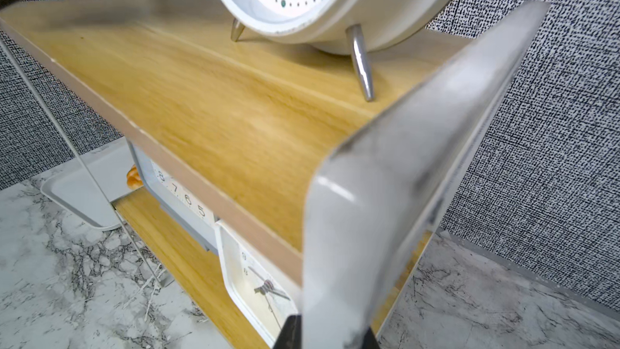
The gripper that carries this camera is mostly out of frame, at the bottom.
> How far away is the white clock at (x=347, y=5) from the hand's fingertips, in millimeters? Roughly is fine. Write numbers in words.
One hundred six millimetres.
